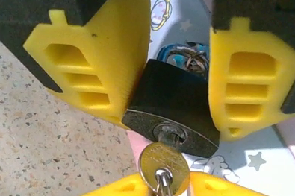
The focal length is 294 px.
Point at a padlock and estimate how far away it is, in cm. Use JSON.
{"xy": [172, 101], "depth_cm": 9.5}
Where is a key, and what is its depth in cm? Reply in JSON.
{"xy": [164, 168], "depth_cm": 8.5}
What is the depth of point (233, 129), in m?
0.094
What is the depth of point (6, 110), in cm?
15.9
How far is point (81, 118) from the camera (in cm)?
19.1
